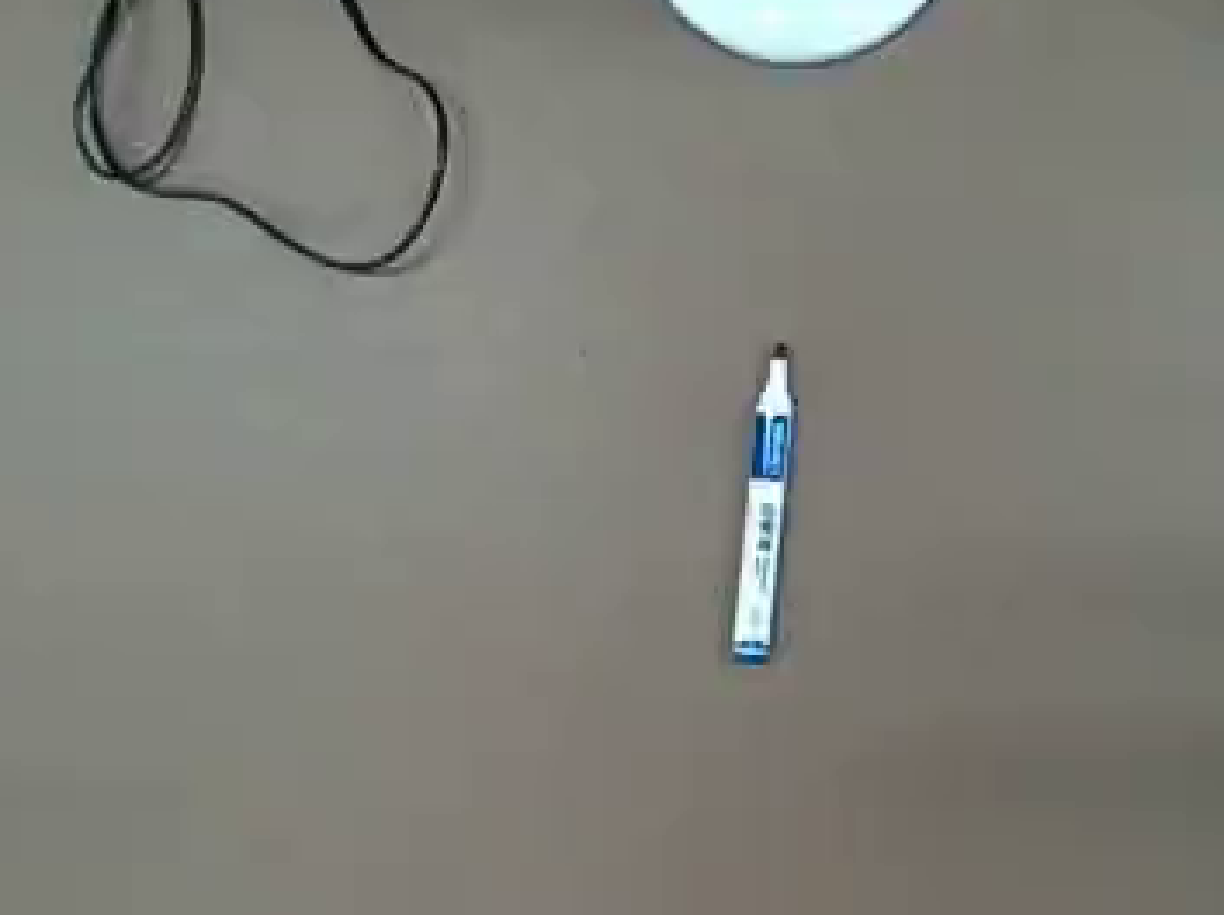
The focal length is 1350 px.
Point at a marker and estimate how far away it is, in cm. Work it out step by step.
Location: (774, 410)
Edges: (750, 664), (782, 343)
Apparent size = √((782 - 750)² + (664 - 343)²) = 323 px
Actual size ≈ 13.8 cm
Distance from the camera = focal length · actual size / apparent size = 1350 · 13.8 / 323 = 57.7 cm
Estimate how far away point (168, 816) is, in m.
0.614
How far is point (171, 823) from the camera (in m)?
0.615
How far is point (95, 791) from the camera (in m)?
0.615
